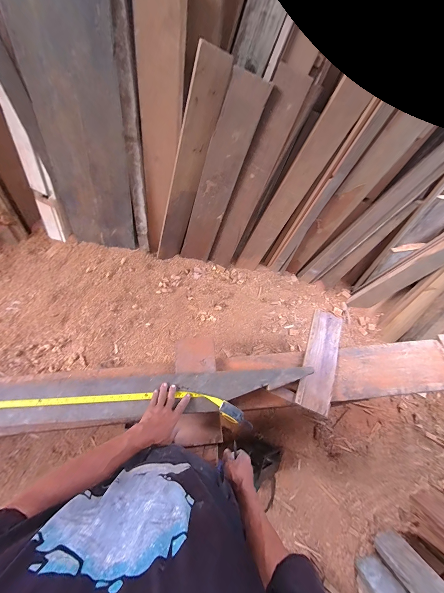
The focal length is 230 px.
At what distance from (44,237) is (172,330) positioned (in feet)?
2.589

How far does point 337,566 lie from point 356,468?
39.0cm

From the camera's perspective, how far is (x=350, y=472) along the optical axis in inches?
45.92

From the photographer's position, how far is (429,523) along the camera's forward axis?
3.441 ft

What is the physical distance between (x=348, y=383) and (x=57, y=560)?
86.5 centimetres

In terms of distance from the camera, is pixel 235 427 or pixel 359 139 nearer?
pixel 359 139

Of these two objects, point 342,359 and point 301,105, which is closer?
point 301,105

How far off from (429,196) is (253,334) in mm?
931

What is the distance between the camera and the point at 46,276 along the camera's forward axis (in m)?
1.075

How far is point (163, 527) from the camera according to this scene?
257mm

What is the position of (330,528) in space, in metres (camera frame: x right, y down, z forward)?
(0.506, 1.081, 1.068)

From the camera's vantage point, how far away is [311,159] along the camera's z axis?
2.721 ft

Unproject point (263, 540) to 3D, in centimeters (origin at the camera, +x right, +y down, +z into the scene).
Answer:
(7.3, 43.4, 40.7)

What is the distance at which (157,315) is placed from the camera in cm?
104.6

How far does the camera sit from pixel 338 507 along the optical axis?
43.50 inches

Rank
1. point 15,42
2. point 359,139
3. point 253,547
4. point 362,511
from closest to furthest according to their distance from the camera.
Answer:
point 253,547 < point 15,42 < point 359,139 < point 362,511

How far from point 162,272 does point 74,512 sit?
3.120 ft

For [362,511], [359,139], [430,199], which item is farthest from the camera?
[362,511]

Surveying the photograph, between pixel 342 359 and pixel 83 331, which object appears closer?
pixel 342 359

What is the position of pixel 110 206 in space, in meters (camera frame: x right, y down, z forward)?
(-0.468, -0.376, 0.957)

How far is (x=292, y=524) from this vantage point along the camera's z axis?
1.071 meters

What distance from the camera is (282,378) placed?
73.5cm

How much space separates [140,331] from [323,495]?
1201 mm
